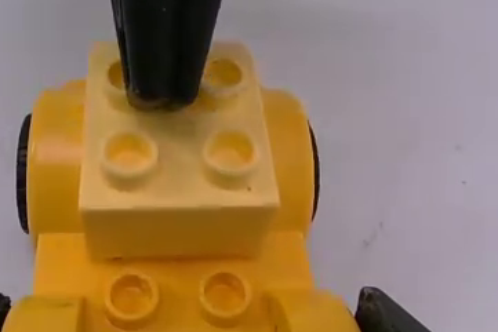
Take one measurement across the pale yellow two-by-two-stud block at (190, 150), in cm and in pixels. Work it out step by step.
Physical span ≈ 3.1 cm
Endpoints: (84, 150), (271, 150)
Apparent span = 271 - 84 = 187 px
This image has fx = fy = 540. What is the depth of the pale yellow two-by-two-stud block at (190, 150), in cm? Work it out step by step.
Distance = focal length × physical span / apparent span = 540 × 3.1 / 187 = 9.0 cm
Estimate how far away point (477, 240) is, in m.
0.131
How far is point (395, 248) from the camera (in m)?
0.128
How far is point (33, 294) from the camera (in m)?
0.092
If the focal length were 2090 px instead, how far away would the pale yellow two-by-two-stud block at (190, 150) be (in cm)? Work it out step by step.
Distance = focal length × physical span / apparent span = 2090 × 3.1 / 187 = 34.6 cm
